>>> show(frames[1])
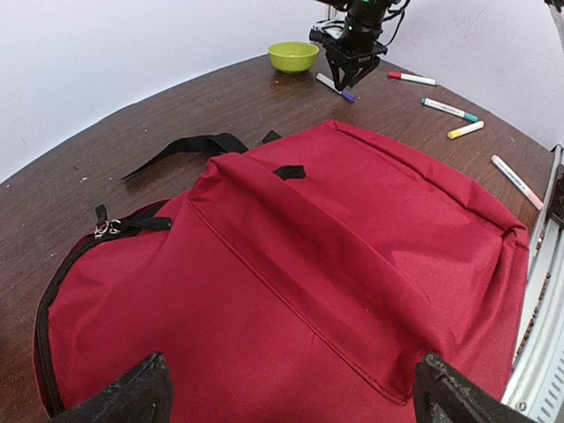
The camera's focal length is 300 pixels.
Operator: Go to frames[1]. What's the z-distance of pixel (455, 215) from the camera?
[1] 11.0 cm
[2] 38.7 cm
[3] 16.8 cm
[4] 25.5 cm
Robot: 4
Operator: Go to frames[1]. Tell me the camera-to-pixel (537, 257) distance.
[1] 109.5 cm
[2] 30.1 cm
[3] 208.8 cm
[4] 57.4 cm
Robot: 2
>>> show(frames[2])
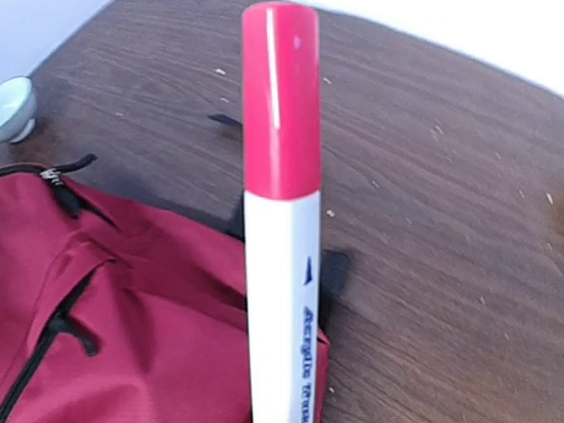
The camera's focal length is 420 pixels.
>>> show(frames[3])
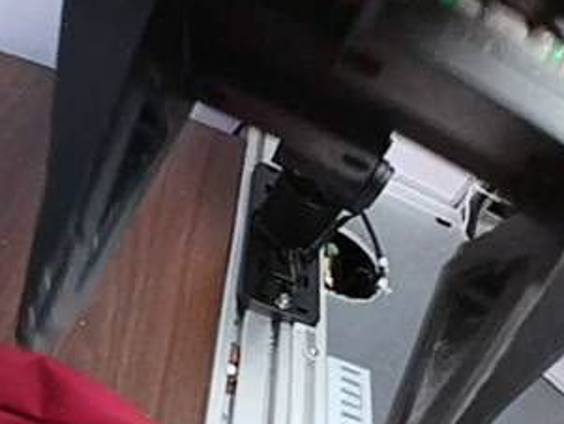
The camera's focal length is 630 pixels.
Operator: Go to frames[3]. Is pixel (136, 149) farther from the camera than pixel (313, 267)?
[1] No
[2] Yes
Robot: 1
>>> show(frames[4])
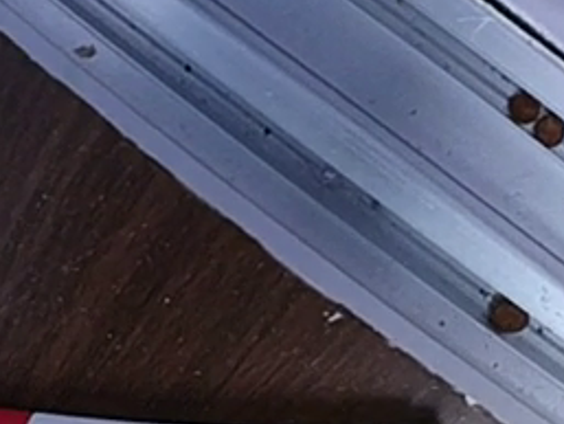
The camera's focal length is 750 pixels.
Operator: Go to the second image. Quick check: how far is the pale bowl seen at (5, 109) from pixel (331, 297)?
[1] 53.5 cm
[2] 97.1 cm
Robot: 1
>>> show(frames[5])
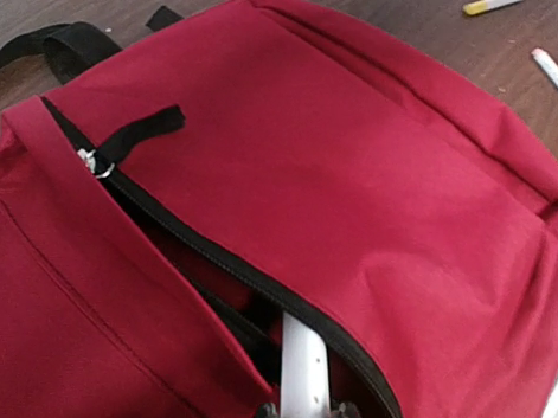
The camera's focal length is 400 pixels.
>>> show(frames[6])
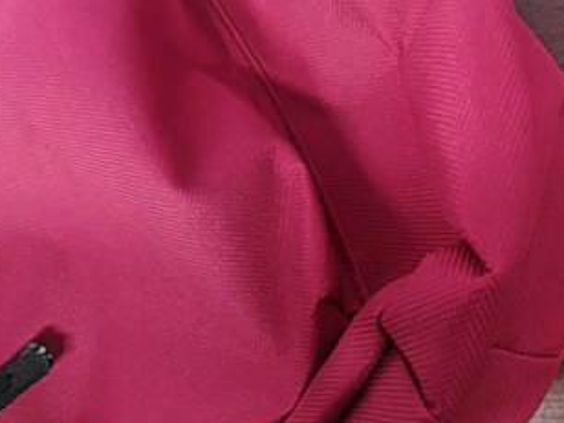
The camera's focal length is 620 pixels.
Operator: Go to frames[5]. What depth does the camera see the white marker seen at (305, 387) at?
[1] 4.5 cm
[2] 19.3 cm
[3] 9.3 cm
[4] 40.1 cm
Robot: 3
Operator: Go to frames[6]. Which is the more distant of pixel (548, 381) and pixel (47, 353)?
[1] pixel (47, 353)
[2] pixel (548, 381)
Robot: 1
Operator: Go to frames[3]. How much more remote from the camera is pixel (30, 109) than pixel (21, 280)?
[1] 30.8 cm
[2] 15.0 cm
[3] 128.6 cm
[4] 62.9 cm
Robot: 2
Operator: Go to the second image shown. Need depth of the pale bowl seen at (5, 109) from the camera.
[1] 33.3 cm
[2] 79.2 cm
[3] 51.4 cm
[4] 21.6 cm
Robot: 3
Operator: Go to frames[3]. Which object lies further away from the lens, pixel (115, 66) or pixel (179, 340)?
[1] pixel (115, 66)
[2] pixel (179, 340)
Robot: 2
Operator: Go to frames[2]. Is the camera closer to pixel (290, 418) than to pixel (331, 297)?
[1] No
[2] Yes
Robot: 2
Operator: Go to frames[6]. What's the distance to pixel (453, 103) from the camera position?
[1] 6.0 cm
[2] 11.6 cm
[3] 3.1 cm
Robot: 2
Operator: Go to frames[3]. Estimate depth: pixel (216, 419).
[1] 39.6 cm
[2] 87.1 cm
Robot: 1
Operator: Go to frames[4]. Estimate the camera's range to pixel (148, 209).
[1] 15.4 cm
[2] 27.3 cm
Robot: 1
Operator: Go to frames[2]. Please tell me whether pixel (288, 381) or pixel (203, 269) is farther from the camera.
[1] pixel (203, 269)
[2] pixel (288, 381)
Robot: 1
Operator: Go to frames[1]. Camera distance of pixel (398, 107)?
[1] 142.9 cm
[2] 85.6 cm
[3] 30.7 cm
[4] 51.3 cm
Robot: 4
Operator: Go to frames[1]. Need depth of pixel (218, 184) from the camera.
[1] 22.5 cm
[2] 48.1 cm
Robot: 1
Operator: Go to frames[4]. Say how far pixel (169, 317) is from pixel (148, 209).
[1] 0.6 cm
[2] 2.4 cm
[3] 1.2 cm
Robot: 2
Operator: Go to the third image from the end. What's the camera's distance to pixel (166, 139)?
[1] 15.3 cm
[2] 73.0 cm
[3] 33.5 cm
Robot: 1
